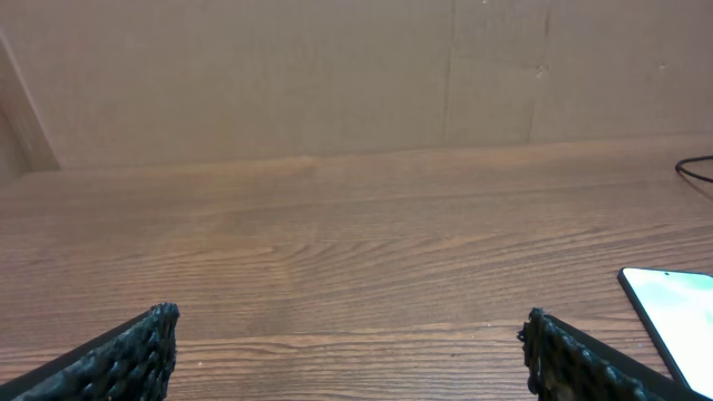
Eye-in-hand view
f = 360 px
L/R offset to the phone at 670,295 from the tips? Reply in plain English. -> From here, 26.3 cm right.
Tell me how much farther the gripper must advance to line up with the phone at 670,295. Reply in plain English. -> The phone at 670,295: 16.5 cm.
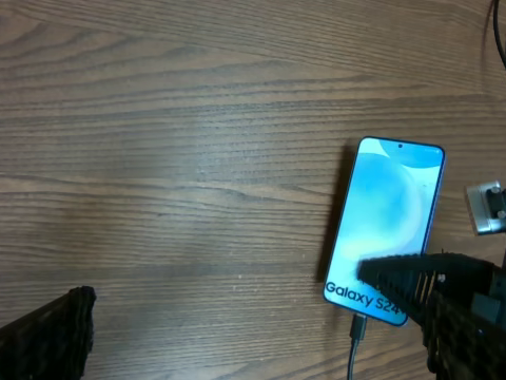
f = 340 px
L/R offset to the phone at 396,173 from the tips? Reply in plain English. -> From here, 11.7 cm right.
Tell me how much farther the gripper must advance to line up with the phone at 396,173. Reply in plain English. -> The phone at 396,173: 21.0 cm.
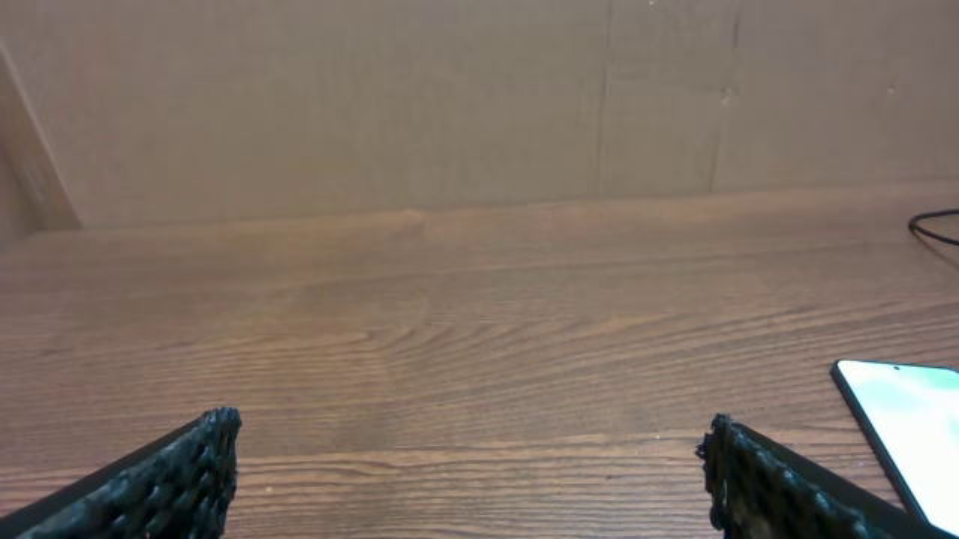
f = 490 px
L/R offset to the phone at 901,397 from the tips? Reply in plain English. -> From here, 26.3 cm right.
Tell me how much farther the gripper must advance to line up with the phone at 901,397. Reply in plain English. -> The phone at 901,397: 16.5 cm.
